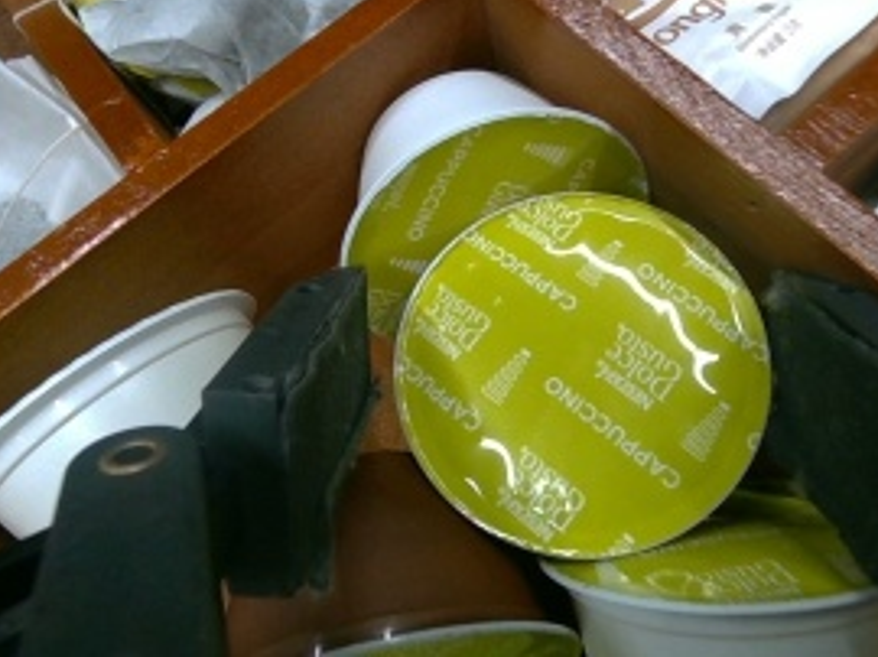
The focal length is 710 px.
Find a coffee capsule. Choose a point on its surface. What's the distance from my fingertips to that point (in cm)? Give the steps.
Where the fingertips would meet: at (558, 307), depth: about 11.2 cm
Coffee capsule: at (580, 362), depth: about 8.2 cm
Ahead = object depth - fingertip depth = 8.2 - 11.2 = -3.0 cm
Right of the fingertips: about 0.0 cm
Down from the fingertips: about 0.5 cm
Distance = sqrt(ahead^2 + right^2 + down^2) = sqrt((-3.0)^2 + 0.0^2 + 0.5^2) = 3.0 cm
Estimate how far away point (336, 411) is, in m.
0.078
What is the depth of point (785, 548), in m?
0.075
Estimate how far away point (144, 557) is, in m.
0.051
